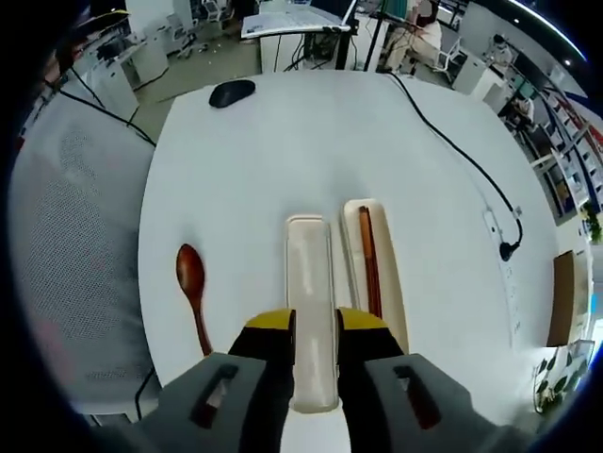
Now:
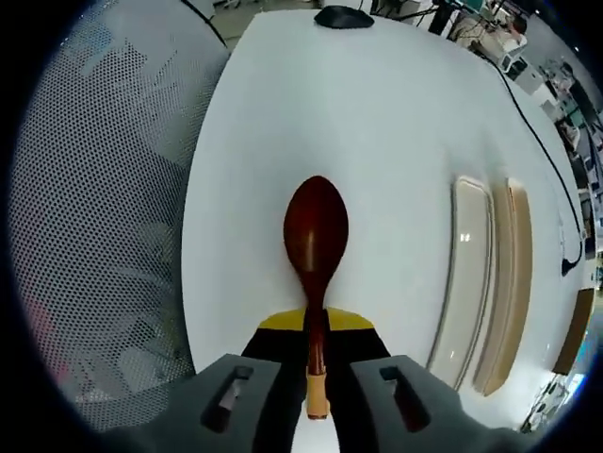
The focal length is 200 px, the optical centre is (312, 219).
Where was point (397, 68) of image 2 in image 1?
[260, 135]
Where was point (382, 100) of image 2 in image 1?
[238, 174]
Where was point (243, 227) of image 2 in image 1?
[163, 274]
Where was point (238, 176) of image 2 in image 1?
[159, 246]
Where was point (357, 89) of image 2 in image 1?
[222, 170]
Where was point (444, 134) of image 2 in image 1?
[286, 184]
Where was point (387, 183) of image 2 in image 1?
[231, 238]
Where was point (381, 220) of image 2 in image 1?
[227, 262]
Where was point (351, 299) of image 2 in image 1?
[216, 309]
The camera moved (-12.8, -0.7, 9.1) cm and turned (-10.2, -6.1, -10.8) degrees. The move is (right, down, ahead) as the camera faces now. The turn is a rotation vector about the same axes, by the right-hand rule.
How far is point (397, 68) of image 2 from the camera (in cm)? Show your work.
Same point in image 1: (260, 135)
Lens distortion: too large to triangulate
Depth by eye ≈ 17.8 cm
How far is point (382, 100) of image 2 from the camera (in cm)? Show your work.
Same point in image 1: (238, 174)
Lens distortion: too large to triangulate
Depth by eye ≈ 16.2 cm
